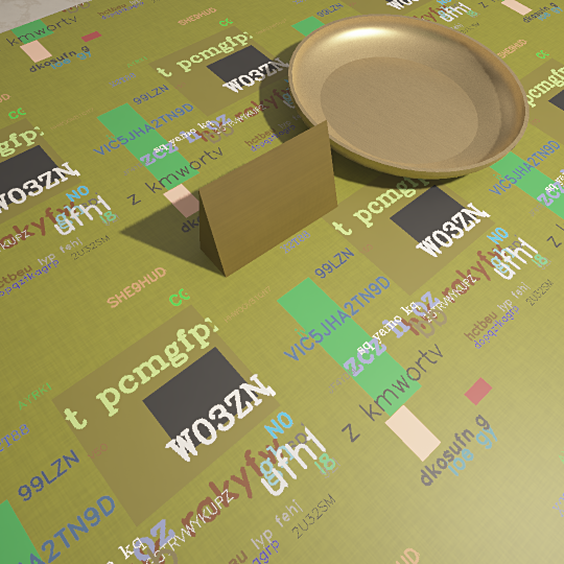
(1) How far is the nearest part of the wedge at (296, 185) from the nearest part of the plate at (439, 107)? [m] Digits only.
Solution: 0.030
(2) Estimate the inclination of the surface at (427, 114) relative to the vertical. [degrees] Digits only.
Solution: 90
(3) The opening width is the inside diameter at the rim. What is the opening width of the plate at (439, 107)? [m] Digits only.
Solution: 0.258
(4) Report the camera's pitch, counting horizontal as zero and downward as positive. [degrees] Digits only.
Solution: 58
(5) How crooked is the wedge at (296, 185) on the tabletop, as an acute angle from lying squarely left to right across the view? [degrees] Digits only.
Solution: 41
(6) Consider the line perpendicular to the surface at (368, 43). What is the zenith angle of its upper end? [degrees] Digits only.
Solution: 25
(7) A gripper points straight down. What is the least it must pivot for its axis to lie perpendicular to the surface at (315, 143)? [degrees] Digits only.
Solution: 64
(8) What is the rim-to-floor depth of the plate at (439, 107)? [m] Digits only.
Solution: 0.031
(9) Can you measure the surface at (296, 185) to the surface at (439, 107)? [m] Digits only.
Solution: 0.250
